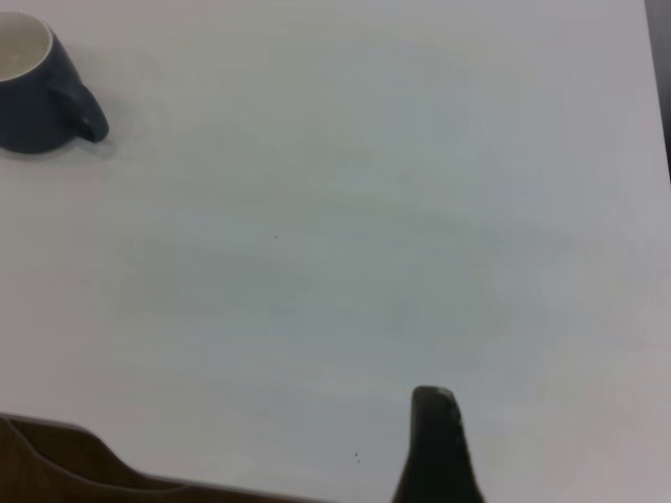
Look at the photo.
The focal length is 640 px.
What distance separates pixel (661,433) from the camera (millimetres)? I'd estimate 471 millimetres.
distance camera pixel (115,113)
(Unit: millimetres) Pixel (115,113) sits about 586 millimetres away.
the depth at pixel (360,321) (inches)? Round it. Close to 20 inches.
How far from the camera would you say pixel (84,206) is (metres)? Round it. It's roughly 0.54 metres from the lens.
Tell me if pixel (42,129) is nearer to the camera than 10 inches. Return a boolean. false
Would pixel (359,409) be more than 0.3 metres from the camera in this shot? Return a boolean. true
